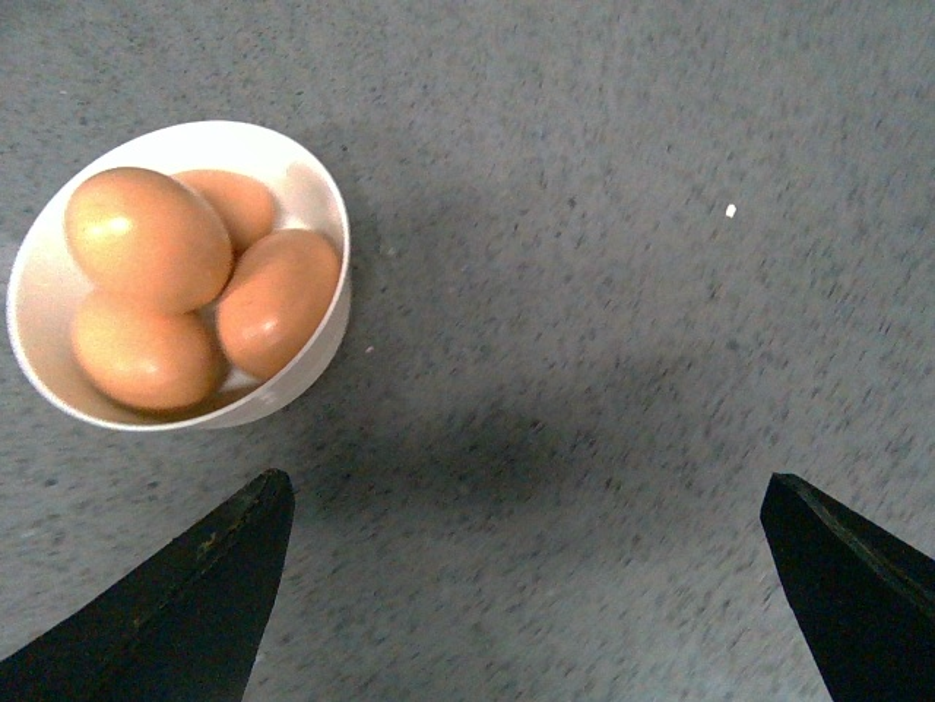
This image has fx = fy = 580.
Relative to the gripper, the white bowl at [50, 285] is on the left.
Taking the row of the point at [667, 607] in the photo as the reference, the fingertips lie above it.
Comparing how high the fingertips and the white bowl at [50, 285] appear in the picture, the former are lower.
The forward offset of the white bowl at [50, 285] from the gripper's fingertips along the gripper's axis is 116 millimeters.
